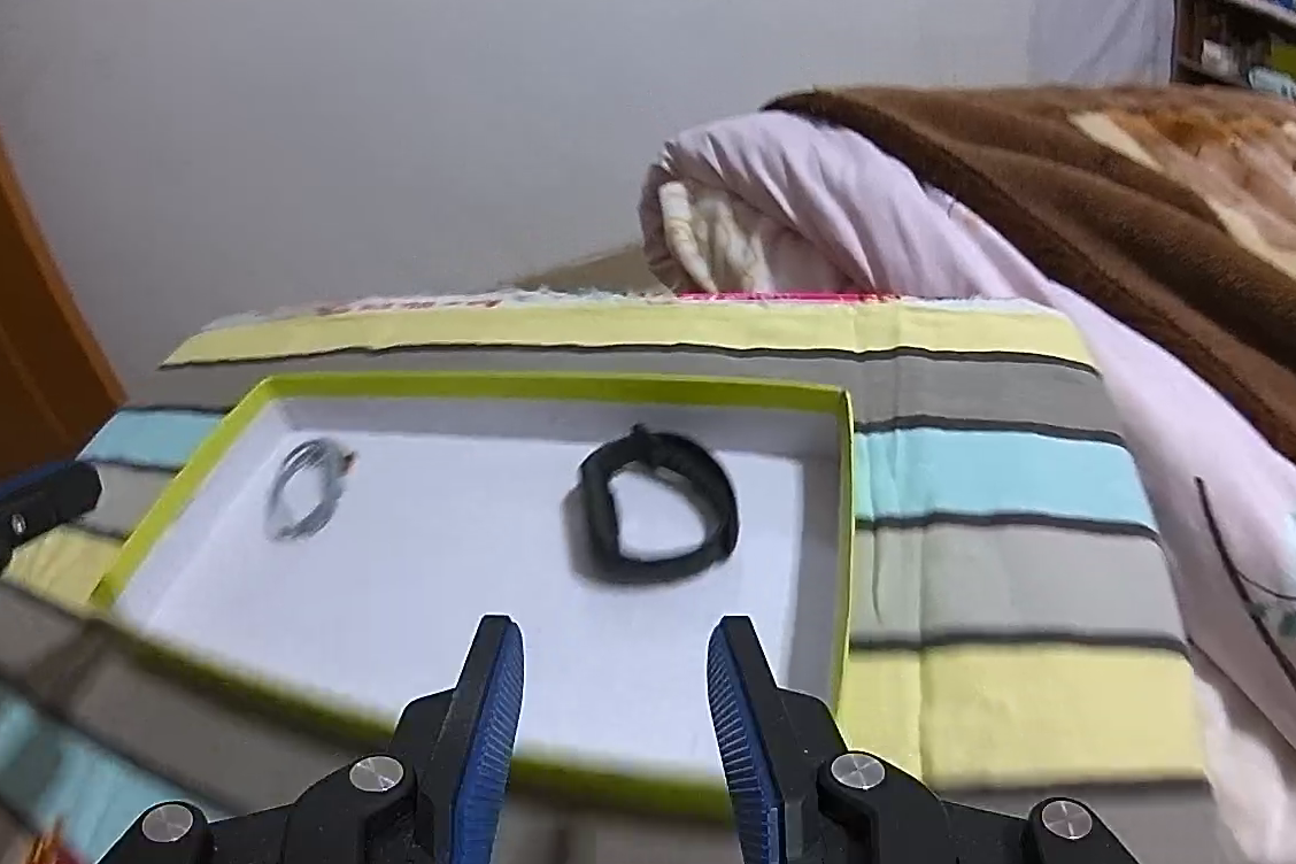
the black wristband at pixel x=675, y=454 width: 2.1 in
